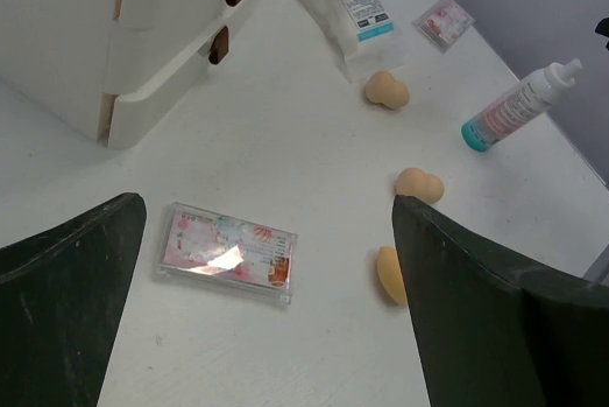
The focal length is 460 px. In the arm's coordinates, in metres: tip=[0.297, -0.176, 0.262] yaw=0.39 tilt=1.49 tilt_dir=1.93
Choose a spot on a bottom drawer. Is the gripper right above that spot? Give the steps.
Bottom drawer: pixel (140, 109)
Going straight down, the gripper lands at: (147, 348)
Gap right in the picture: about -0.043 m
Gap up in the picture: about 0.157 m
Picture right, in the arm's axes = (cos(yaw), sin(yaw)) = (cos(0.39), sin(0.39)) = (0.925, 0.380)
Picture up, in the arm's axes = (-sin(yaw), cos(yaw)) = (-0.380, 0.925)
Move = gap right * picture right + gap up * picture up = -0.043 * (0.925, 0.380) + 0.157 * (-0.380, 0.925) = (-0.099, 0.129) m
New position = tip + move = (0.297, -0.176) + (-0.099, 0.129) = (0.198, -0.047) m
Distance to move = sqrt((-0.099)^2 + 0.129^2) = 0.163 m
Lined up (within 0.02 m)? 0.163 >= 0.02, so no
